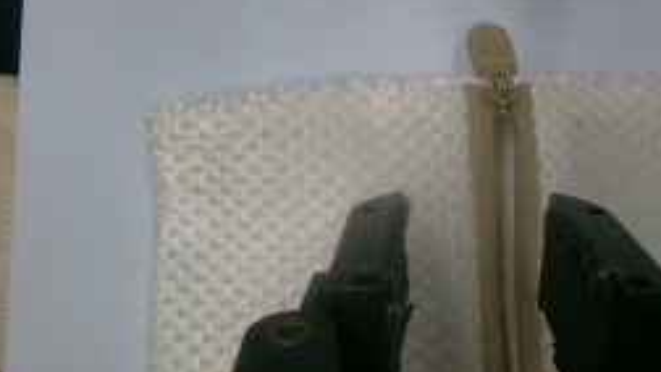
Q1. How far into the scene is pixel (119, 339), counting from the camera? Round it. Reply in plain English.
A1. That's 14 centimeters.

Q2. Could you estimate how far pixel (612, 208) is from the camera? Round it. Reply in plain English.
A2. It's about 13 centimeters away.

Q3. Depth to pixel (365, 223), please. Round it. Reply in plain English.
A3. Maybe 9 centimeters.

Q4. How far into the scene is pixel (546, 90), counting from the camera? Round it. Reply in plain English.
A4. 14 centimeters or so.

